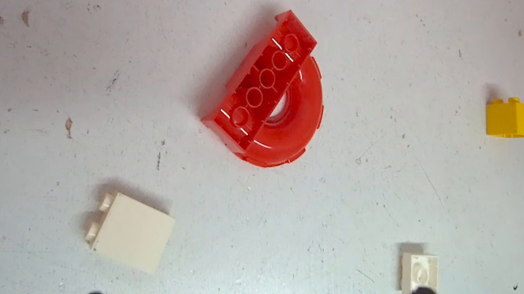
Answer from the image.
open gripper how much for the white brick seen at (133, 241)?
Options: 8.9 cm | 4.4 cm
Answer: 4.4 cm
